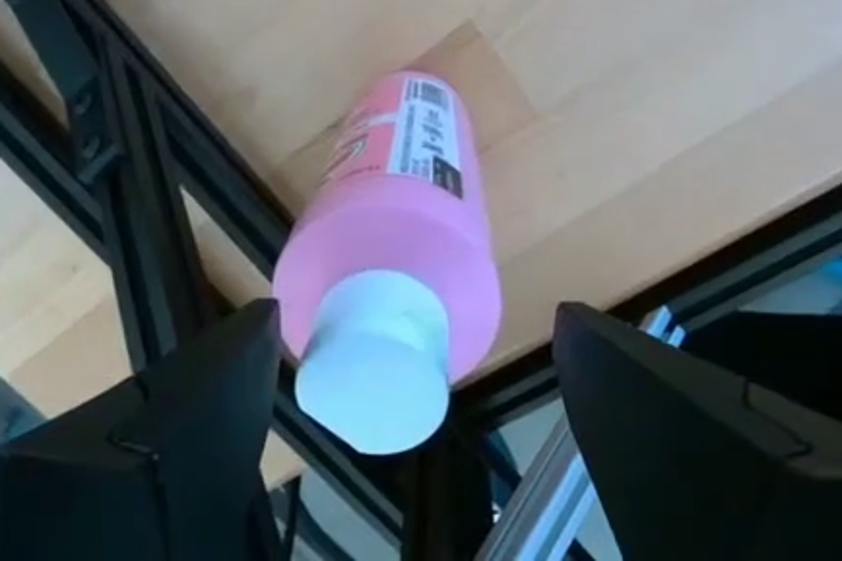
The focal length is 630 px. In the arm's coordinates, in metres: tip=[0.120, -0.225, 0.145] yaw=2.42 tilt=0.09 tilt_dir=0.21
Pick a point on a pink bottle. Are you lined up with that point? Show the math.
Pink bottle: at (392, 251)
Going straight down, the gripper lands at: (415, 327)
Offset right in the picture ≈ -0.003 m
Offset up in the picture ≈ 0.005 m
Picture right, in the arm's axes = (cos(yaw), sin(yaw)) = (cos(2.42), sin(2.42)) = (-0.751, 0.661)
Picture up, in the arm's axes = (-sin(yaw), cos(yaw)) = (-0.661, -0.751)
Move = offset right × picture right + offset up × picture up = -0.003 × (-0.751, 0.661) + 0.005 × (-0.661, -0.751) = (-0.001, -0.006) m
Goal = tip + move = (0.120, -0.225) + (-0.001, -0.006) = (0.119, -0.231) m
Distance to move = √((-0.001)² + (-0.006)²) = 0.006 m
Lined up (within 0.02 m)? 0.006 < 0.02, so yes
